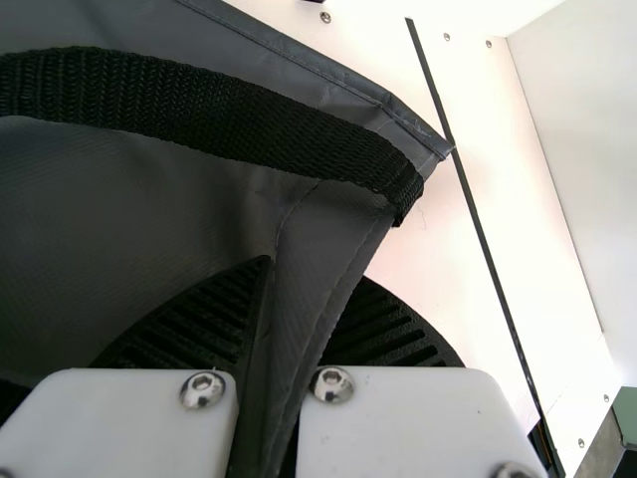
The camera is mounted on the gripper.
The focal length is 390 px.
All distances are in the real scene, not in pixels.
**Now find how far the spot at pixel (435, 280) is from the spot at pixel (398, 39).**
325 millimeters

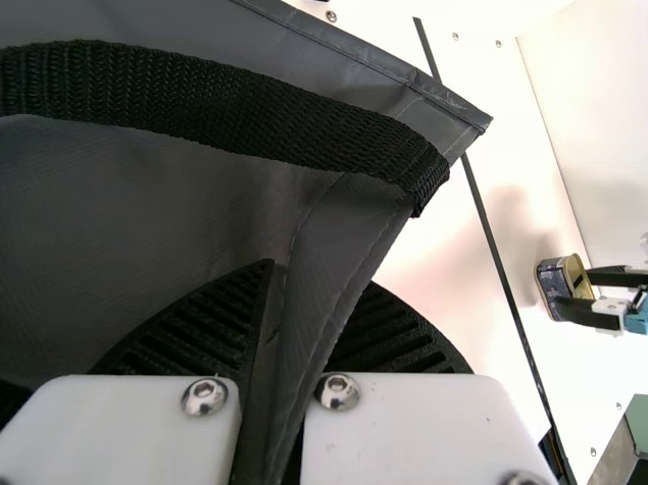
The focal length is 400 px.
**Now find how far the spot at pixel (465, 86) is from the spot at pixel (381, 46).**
172 millimeters

